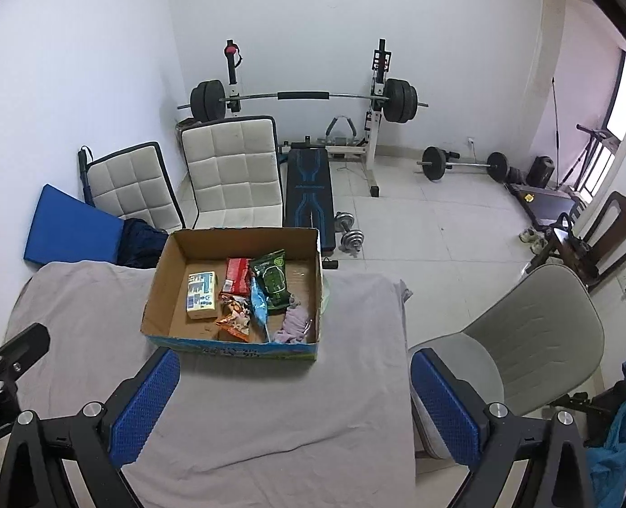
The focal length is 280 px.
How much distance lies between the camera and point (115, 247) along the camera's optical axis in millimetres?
966

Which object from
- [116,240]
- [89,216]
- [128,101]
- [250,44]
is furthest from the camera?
[250,44]

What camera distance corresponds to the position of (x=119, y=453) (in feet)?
0.167

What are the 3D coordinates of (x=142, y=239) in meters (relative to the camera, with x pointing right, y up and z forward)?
(-0.721, 0.070, 1.026)

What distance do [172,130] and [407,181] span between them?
6.110 feet

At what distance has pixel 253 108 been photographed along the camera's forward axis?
1907mm

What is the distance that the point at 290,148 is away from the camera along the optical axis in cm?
211.4

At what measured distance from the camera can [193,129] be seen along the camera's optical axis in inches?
38.40

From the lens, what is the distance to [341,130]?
209.1cm

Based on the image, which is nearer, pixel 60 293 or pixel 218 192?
pixel 60 293

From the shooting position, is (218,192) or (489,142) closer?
(218,192)

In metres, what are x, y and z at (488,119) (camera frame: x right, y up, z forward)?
(1.602, 1.228, 1.940)

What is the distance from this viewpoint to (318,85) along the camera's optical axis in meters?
1.816

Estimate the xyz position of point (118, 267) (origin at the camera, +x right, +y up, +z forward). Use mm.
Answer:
(-545, -32, 643)

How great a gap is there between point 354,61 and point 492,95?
125.9 centimetres

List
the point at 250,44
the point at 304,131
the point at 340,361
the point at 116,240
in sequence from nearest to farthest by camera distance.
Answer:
1. the point at 340,361
2. the point at 116,240
3. the point at 250,44
4. the point at 304,131

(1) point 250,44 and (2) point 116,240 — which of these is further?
(1) point 250,44

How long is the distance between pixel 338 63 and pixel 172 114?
4.136 feet

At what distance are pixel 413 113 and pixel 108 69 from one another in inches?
71.86

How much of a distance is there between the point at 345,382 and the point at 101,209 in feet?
4.047

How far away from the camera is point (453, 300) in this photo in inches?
56.93

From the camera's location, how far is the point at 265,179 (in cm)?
116.2

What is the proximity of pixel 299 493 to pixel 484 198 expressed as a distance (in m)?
2.476
